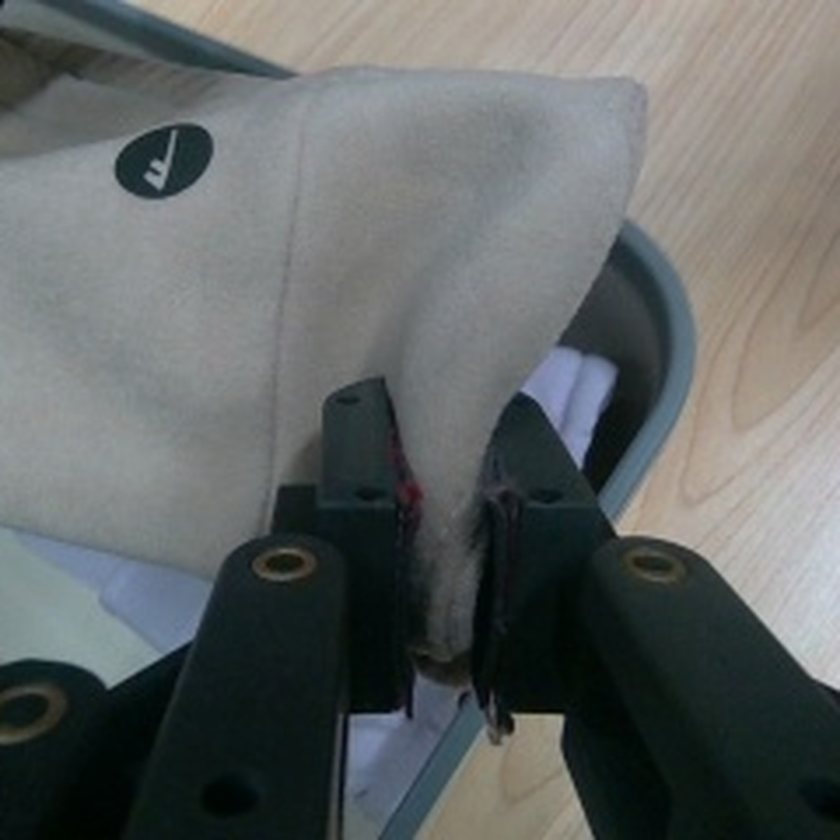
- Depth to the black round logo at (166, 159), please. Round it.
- 12 cm.
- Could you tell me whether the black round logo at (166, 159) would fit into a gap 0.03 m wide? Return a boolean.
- True
